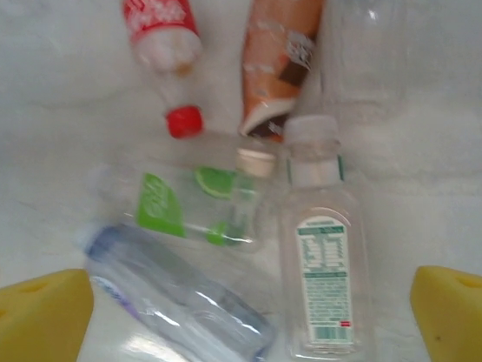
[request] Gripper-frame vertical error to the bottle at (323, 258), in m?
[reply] 0.079 m down.
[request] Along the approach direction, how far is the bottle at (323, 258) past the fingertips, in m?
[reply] 0.097 m.
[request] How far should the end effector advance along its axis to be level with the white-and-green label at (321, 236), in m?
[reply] 0.105 m.
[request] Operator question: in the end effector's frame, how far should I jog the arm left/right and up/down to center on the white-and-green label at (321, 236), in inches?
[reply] 1.8 in to the right, 2.7 in down.
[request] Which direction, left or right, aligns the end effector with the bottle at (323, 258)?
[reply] Right.
